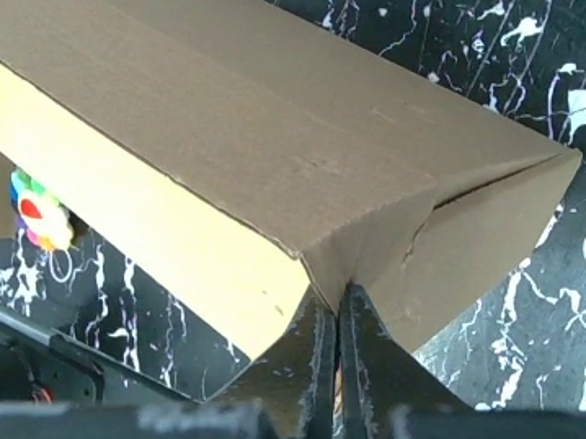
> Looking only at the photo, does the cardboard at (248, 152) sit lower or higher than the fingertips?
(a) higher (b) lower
(a)
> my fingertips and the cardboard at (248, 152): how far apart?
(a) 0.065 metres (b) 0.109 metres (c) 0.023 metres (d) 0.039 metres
(d)
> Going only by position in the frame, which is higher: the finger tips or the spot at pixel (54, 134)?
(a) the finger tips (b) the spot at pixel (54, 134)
(b)
